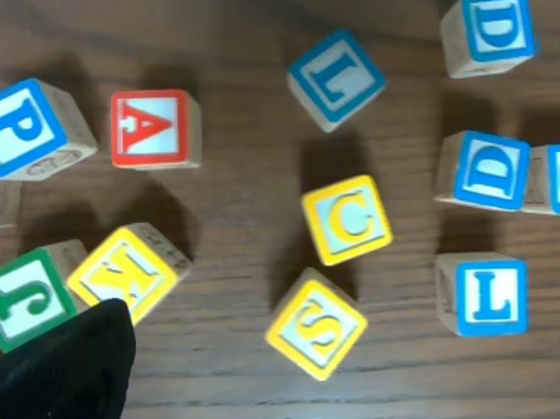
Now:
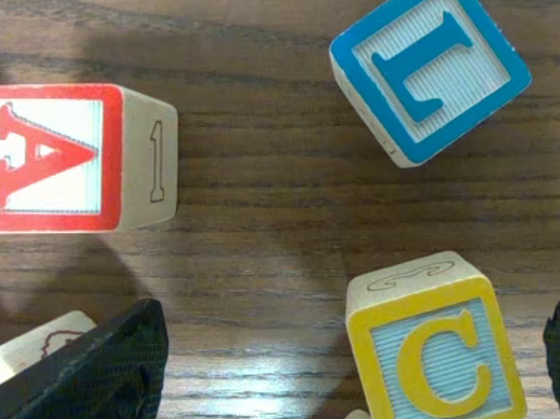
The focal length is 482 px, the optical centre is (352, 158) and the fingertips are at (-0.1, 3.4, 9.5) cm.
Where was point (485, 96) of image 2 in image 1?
[364, 90]
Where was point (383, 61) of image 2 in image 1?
[315, 74]
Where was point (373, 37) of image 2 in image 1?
[309, 63]
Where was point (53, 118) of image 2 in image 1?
[150, 107]
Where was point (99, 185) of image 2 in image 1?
[175, 139]
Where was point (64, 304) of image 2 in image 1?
[136, 219]
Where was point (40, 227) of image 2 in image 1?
[144, 162]
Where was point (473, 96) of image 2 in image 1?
[359, 90]
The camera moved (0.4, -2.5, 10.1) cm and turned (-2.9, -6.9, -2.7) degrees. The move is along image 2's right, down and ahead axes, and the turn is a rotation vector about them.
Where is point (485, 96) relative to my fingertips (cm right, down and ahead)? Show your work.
Same point in image 1: (364, 90)
Lens distortion: small
Without the rotation = (364, 90) rotated by (2.9, 6.9, 2.7) degrees = (427, 66)
Shift in x = 427 - 485 = -58 px
Pixels from centre = 427 - 352 = 75 px
Depth = (focal length * move right - pixels from centre * move ahead) / shift = (482 * 0.4 - 75 * 10.1) / (-58) = (192.8 - 757.5) / (-58) = -564.7 / (-58) = 9.7 cm
Right of the camera = (x - centre x) * depth / focal length = (485 - 352) * 9.7 / 482 = 2.7 cm
Down from the camera = (y - centre y) * depth / focal length = (96 - 158) * 9.7 / 482 = -1.2 cm
Offset = (right, down, depth) - fingertips = (2.7, -1.2, 9.7) - (-0.1, 3.4, 9.5) = (2.8, -4.6, 0.2) cm
Between the fingers? no
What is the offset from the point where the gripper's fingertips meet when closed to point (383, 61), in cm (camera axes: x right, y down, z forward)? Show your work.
Same point in image 1: (315, 74)
Lens distortion: small, but the point shifts too little to triangulate reliably
Depth ~ 9.4 cm
Right of the camera = (x - centre x) * depth / focal length = (383 - 352) * 9.4 / 482 = 0.6 cm
Down from the camera = (y - centre y) * depth / focal length = (61 - 158) * 9.4 / 482 = -1.9 cm
Offset = (right, down, depth) - fingertips = (0.6, -1.9, 9.4) - (-0.1, 3.4, 9.5) = (0.7, -5.3, -0.1) cm
Between the fingers? no
